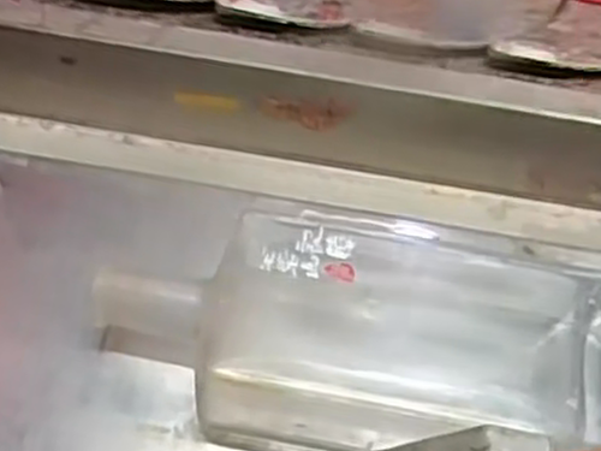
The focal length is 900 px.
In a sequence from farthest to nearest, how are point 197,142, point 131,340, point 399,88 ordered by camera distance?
point 197,142 → point 399,88 → point 131,340

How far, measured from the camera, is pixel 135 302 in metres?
0.386

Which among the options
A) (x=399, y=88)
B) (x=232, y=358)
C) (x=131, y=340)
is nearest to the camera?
(x=232, y=358)

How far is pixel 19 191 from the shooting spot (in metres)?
0.469

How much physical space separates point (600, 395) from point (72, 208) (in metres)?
0.268

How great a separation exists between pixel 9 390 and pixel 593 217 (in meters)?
0.330

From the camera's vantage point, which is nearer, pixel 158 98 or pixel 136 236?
pixel 136 236

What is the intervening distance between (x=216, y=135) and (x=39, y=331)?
16.4cm

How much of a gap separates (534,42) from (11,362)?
32.3cm

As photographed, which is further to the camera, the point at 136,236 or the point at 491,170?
the point at 491,170

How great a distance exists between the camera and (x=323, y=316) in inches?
14.73

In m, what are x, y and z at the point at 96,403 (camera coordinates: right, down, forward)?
(-0.090, 0.079, 0.396)

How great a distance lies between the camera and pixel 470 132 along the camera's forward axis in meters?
0.480

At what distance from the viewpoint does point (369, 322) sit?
375mm

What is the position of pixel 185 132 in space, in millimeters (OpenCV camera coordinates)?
(-66, -53, 523)

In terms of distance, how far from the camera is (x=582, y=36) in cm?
51.8

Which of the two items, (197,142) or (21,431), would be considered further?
(197,142)

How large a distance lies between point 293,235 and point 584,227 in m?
0.201

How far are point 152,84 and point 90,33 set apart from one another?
4.3cm

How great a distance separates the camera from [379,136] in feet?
1.626

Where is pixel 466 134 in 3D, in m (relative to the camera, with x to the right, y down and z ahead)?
(0.088, -0.048, 0.481)

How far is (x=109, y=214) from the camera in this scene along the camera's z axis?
0.459 meters

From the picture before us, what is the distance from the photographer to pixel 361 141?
1.650 ft
